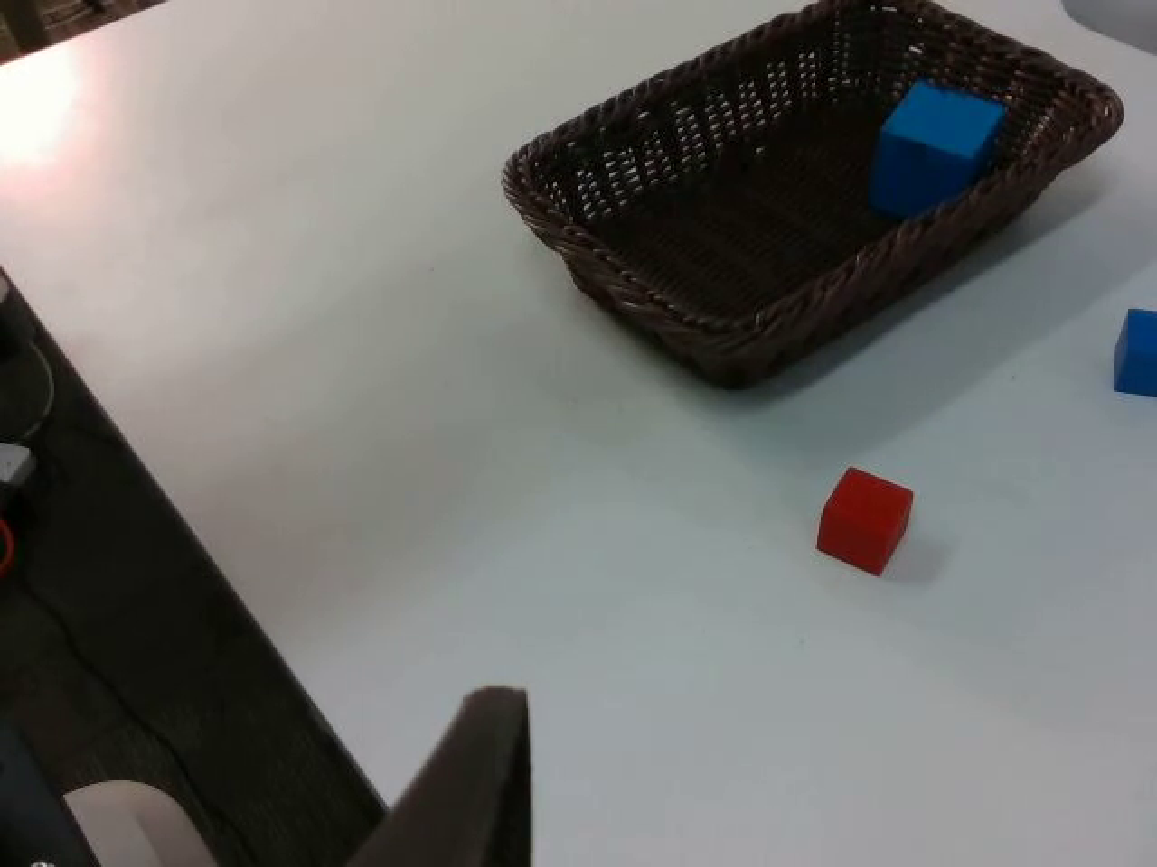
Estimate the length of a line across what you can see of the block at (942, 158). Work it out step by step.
True span ≈ 5.5 cm
Endpoints: (878, 135), (980, 172)
Span in the image = √((980 - 878)² + (172 - 135)²) = 109 px
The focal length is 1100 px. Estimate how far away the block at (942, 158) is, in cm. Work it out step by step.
Distance = focal length · true span / span in the image = 1100 · 5.5 / 109 = 55.5 cm
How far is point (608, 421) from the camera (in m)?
0.536
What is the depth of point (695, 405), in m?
0.539
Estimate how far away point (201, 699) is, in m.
1.385
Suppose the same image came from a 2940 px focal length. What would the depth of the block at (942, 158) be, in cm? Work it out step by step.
Distance = focal length · true span / span in the image = 2940 · 5.5 / 109 = 148.3 cm
